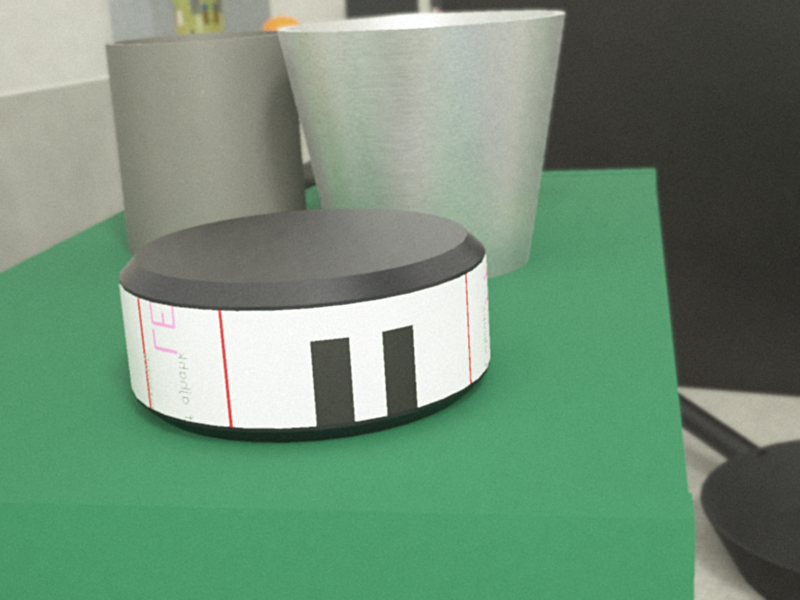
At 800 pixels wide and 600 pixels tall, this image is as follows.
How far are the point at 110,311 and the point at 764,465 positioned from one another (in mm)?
650

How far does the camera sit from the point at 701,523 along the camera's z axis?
0.896 m

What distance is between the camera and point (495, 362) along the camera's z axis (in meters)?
0.305

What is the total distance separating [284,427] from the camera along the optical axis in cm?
25.5

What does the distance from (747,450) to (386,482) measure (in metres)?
0.725

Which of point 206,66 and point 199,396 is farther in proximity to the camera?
point 206,66

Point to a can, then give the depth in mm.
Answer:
[306,323], 249 mm

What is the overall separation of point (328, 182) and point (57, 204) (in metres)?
0.817

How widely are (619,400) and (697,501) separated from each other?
694 mm

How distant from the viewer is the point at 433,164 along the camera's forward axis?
0.365 m

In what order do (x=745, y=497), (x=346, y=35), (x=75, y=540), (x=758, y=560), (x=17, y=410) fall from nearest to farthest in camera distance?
(x=75, y=540) < (x=17, y=410) < (x=346, y=35) < (x=758, y=560) < (x=745, y=497)

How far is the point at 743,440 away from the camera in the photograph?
3.018 feet

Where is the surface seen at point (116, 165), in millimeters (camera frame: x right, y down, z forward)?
(-281, -133, 1221)

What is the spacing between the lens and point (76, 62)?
384.8 centimetres

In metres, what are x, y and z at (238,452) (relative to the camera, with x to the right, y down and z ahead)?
(-0.034, 0.032, 0.257)

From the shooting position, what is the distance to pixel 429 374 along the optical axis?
10.36 inches

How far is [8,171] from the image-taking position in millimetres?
1083

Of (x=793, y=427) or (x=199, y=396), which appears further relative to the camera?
(x=793, y=427)
